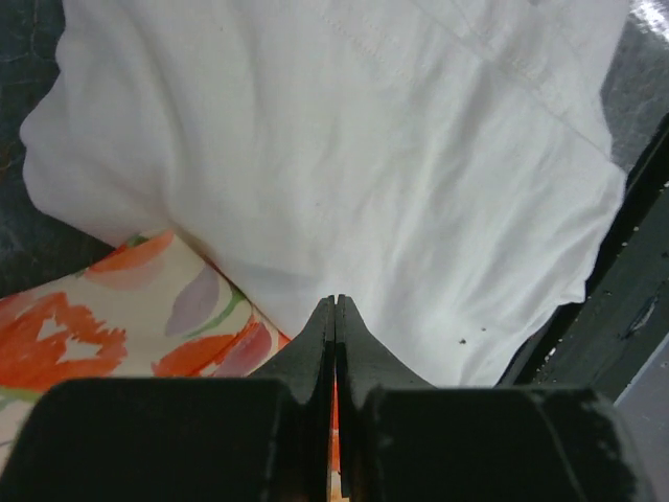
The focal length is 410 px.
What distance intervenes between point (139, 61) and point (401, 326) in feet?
0.459

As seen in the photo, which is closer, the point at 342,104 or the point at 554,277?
the point at 342,104

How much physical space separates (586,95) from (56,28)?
7.53 inches

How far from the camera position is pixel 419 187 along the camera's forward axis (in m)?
0.158

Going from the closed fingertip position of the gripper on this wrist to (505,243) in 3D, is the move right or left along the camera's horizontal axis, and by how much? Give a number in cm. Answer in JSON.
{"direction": "right", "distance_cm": 7.4}

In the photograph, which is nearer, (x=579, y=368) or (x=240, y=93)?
(x=240, y=93)

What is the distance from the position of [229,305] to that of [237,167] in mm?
53

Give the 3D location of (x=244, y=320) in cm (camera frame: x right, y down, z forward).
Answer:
(-3.8, 2.6, 16.0)

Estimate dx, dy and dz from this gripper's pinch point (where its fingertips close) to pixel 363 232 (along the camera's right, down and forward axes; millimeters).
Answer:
(10, -26, 11)

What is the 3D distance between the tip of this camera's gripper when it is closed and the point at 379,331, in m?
0.042

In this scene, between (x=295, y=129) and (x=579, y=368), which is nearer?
(x=295, y=129)

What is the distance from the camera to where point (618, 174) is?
0.188 metres

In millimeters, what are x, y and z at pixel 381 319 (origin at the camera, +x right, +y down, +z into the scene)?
(18, 29, 181)

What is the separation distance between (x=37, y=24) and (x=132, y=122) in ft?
0.139

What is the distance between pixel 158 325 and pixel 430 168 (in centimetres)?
11.4

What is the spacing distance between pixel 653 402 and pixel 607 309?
6.82 inches

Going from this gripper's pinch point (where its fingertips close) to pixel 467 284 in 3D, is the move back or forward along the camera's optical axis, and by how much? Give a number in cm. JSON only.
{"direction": "forward", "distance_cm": 3.4}

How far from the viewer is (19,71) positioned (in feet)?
0.421

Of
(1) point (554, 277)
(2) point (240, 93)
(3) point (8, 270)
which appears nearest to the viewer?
(2) point (240, 93)

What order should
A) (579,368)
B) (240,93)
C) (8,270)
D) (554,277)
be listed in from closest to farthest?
1. (240,93)
2. (8,270)
3. (554,277)
4. (579,368)

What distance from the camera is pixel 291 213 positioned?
0.148 meters

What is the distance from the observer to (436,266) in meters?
0.175

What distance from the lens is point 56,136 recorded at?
126 mm

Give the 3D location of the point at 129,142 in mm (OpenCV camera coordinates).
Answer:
(-66, -34, 127)

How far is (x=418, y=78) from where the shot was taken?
0.141 meters

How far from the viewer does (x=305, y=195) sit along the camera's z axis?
0.147 meters

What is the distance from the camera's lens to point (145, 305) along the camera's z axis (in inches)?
5.51
